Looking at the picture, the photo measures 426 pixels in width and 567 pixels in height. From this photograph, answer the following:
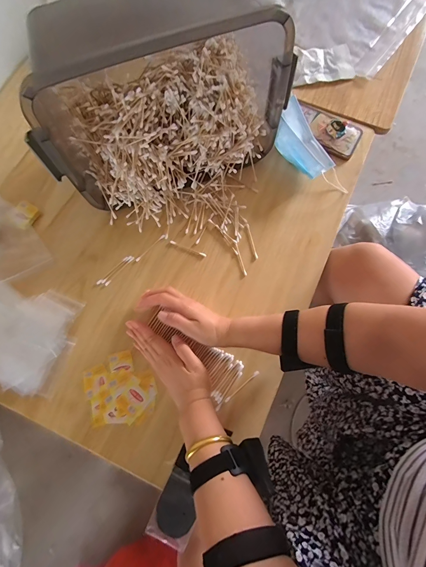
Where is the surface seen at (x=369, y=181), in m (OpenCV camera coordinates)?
(0.643, -0.419, 1.171)

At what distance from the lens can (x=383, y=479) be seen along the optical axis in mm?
424

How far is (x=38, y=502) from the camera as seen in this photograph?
860mm

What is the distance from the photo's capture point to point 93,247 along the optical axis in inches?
20.91

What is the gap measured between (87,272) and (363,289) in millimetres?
483

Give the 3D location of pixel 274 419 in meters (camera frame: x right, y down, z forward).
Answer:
(0.197, 0.438, 0.921)

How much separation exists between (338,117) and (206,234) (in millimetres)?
378

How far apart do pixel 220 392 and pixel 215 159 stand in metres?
0.419

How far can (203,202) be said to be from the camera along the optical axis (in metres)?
0.549

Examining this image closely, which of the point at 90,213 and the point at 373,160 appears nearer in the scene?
the point at 90,213

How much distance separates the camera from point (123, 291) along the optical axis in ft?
1.677

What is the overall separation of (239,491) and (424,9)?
3.487 ft

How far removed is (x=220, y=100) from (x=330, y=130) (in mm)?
250

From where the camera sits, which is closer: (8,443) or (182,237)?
(182,237)

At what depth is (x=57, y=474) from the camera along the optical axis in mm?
895

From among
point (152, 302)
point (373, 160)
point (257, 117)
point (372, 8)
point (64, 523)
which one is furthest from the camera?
point (373, 160)

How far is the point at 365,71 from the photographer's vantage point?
2.067 ft

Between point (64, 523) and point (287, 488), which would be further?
point (64, 523)

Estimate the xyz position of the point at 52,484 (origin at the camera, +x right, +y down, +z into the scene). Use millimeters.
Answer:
(-497, 623, 884)

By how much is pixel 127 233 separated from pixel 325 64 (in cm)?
58.0

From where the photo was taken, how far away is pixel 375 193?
112.4cm

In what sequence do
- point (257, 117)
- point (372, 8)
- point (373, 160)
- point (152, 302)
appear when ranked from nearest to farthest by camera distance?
point (152, 302), point (257, 117), point (372, 8), point (373, 160)

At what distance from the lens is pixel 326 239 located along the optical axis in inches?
21.11
